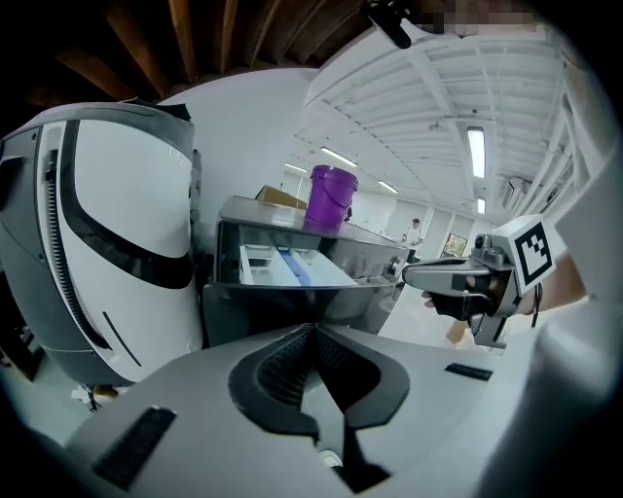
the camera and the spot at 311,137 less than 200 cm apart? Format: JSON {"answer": false}
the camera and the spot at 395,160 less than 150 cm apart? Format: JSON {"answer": false}
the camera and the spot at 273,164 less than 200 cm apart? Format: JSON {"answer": true}
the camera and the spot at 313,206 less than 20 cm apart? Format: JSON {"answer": false}
